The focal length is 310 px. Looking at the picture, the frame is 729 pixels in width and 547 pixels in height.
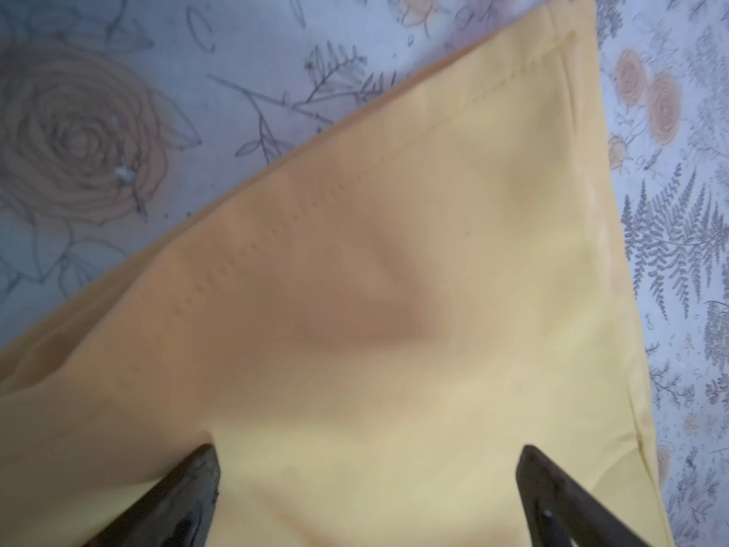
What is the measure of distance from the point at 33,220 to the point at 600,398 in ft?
0.86

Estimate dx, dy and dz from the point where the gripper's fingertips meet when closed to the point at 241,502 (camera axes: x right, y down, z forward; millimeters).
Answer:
(-43, 18, 10)

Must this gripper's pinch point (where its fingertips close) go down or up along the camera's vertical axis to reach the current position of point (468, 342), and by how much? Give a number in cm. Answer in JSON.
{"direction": "up", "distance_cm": 2.6}

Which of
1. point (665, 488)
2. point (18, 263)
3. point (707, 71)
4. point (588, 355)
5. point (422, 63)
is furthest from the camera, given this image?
point (665, 488)

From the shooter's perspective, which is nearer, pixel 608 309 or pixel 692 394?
pixel 608 309

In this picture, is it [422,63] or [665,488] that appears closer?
[422,63]

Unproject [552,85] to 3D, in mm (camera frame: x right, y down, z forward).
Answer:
(85, -79, 140)

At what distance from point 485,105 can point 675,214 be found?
0.585 feet

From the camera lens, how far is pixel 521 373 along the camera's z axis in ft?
0.47

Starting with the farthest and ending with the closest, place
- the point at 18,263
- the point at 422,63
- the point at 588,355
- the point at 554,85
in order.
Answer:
1. the point at 588,355
2. the point at 554,85
3. the point at 422,63
4. the point at 18,263

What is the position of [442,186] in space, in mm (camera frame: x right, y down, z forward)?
(30, -31, 118)

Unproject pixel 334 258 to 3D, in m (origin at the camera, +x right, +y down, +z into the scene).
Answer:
(-0.011, -0.004, 0.107)

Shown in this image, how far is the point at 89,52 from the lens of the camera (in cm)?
8.1

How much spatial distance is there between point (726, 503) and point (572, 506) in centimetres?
40.4

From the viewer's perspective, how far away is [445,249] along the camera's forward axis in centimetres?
12.0

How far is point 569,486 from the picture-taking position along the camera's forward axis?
71 mm

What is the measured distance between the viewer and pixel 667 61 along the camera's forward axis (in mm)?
184

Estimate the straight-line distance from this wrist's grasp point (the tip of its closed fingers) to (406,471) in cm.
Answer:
4.7

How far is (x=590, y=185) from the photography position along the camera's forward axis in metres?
0.16

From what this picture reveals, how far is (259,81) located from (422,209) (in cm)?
6.6

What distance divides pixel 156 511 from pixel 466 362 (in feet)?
0.36

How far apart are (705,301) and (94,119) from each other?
1.201 feet

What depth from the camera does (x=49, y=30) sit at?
7.8 centimetres

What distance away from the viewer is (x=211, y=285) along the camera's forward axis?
0.313 ft

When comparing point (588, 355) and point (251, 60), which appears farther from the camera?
point (588, 355)

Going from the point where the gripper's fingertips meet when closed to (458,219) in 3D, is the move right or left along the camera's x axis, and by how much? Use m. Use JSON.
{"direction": "right", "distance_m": 0.036}

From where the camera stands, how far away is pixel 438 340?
125 millimetres
